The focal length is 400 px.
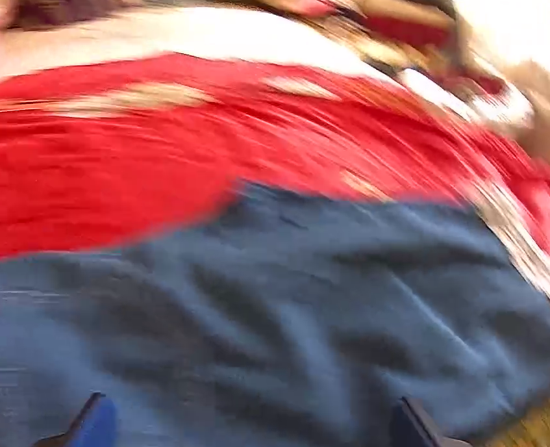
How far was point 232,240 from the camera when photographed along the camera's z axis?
0.859 ft

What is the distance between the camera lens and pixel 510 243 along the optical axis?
0.323m

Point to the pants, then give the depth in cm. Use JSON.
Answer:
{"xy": [218, 323], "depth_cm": 20.6}

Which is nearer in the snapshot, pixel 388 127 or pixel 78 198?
pixel 78 198

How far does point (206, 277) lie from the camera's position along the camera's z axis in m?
0.229

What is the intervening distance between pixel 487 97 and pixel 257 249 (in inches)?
63.22

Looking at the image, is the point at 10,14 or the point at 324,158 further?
the point at 10,14

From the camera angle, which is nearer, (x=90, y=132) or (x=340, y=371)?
(x=340, y=371)

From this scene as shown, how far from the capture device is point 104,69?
58.9 cm

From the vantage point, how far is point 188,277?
0.226m

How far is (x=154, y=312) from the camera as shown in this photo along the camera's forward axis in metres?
0.200

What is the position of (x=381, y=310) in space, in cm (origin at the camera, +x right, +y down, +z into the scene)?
(6.6, 5.2, 23.4)

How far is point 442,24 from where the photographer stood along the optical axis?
5.584 ft

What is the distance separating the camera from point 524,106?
1.407 m

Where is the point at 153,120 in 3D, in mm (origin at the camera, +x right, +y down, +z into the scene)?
(-130, -117, 416)

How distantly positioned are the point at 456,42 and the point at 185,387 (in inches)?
82.77

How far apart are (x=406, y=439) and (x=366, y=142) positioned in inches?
17.03

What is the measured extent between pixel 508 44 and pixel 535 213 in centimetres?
166.4
